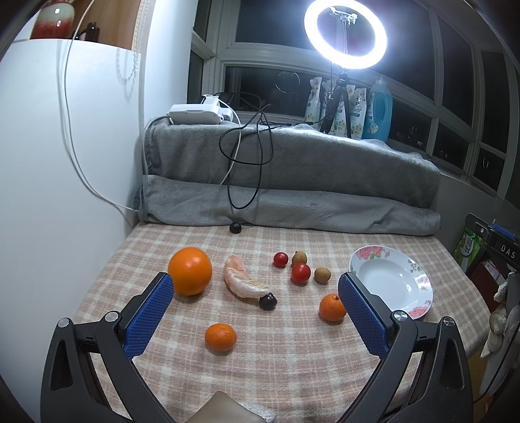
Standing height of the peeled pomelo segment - 2.7 cm
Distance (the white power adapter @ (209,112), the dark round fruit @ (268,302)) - 39.5 cm
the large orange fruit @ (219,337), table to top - 3.0 cm
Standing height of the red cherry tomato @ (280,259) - 1.8 cm
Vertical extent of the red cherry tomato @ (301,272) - 2.6 cm
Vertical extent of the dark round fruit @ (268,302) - 1.5 cm
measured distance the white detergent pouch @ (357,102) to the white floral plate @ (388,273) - 71.0 cm
